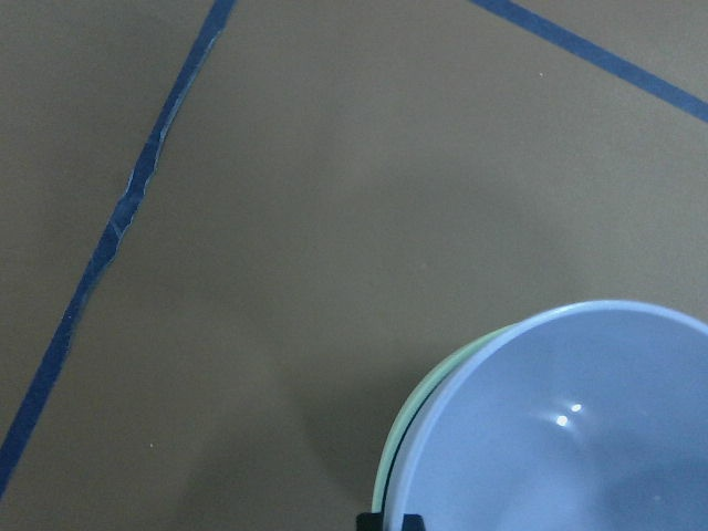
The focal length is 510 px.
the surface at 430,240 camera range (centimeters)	25.0
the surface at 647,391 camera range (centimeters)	19.7
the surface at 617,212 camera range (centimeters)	25.8
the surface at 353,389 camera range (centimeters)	24.4
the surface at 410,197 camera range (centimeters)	24.9
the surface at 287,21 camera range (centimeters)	24.5
